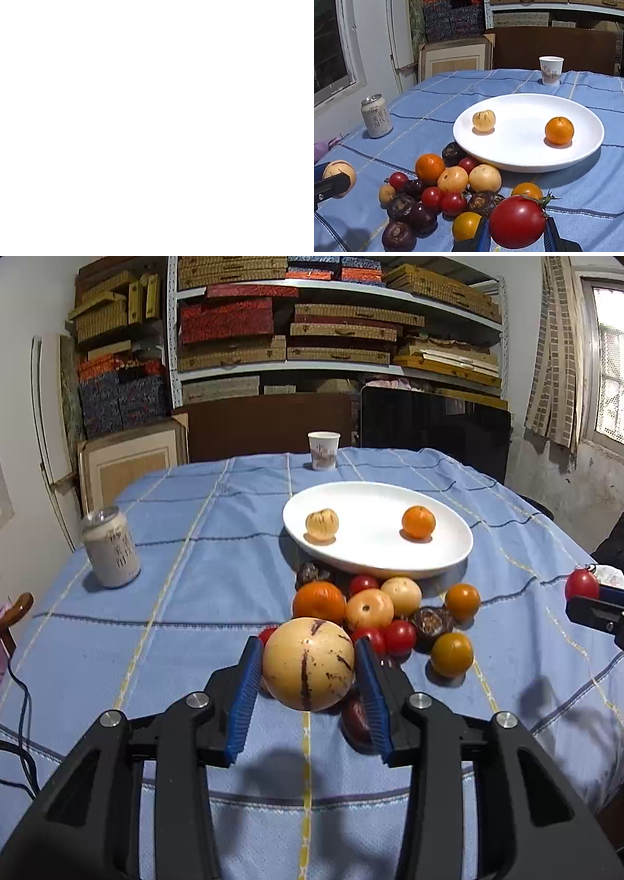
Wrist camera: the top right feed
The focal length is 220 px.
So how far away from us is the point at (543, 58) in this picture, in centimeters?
61.9 cm
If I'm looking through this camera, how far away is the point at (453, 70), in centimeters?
164.0 cm
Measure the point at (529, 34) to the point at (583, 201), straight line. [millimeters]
1366 mm
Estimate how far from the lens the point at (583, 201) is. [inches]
9.0 in
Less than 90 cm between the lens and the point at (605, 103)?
yes
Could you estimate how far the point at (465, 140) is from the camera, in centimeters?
36.3 cm
